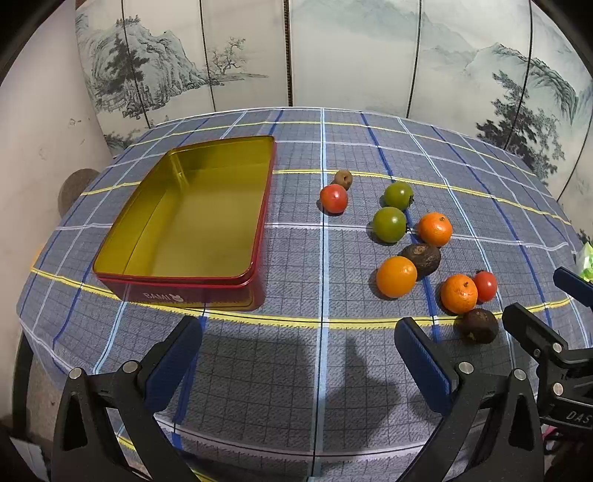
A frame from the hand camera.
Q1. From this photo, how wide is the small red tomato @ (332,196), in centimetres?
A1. about 3.1cm

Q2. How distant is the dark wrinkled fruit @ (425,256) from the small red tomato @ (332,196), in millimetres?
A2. about 116mm

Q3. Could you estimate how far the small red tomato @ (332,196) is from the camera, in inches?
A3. about 9.5in

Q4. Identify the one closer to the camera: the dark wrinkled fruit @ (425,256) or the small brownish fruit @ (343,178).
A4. the dark wrinkled fruit

